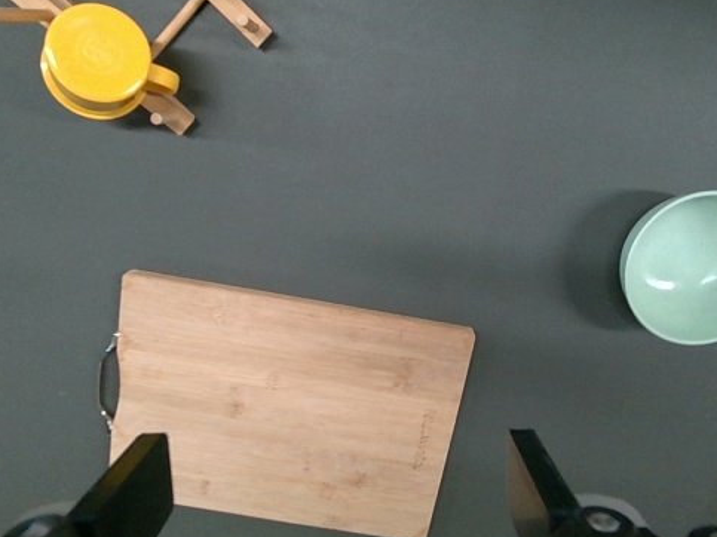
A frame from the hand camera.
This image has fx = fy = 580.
Quick one: depth of the spot at <526, 468>? Tell me briefly.
=> About 12.9 cm from the camera.
which one closer to camera, the spot at <646, 533> or the spot at <40, 340>? Tell me briefly.
=> Going with the spot at <646, 533>.
If I'm looking through this camera, how far away is the spot at <159, 359>? Answer in a sentence.
=> The depth is 55.6 cm.
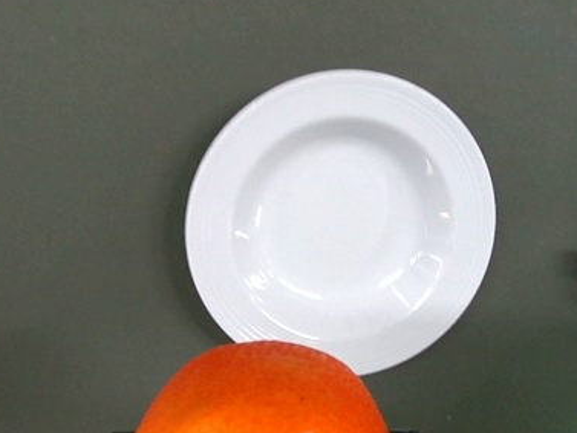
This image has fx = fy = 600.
Quick one: depth of the spot at <72, 204>? Tell me briefly.
=> About 42.0 cm from the camera.
which one closer to camera, the spot at <314, 406> or the spot at <455, 317>? Tell me briefly.
=> Going with the spot at <314, 406>.
If I'm looking through this camera, how far away is the spot at <231, 68>? Answer in a sentence.
=> The depth is 41.6 cm.
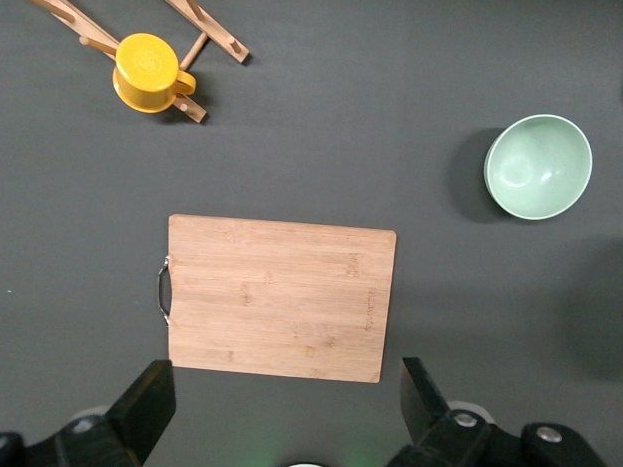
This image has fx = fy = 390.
Quick one: depth of the spot at <562, 271>? Tell me briefly.
=> About 57.4 cm from the camera.
If I'm looking through this camera, how far away is the spot at <613, 13>? Answer in a sentence.
=> The depth is 51.5 cm.
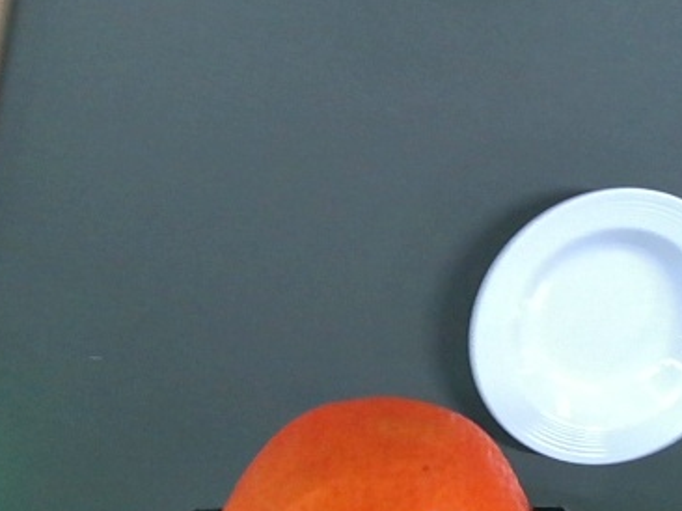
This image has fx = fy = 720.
Quick one: depth of the spot at <21, 32>? Tell me briefly.
=> About 49.5 cm from the camera.
If I'm looking through this camera, how far away is the spot at <479, 118>? Answer in a sentence.
=> The depth is 51.6 cm.
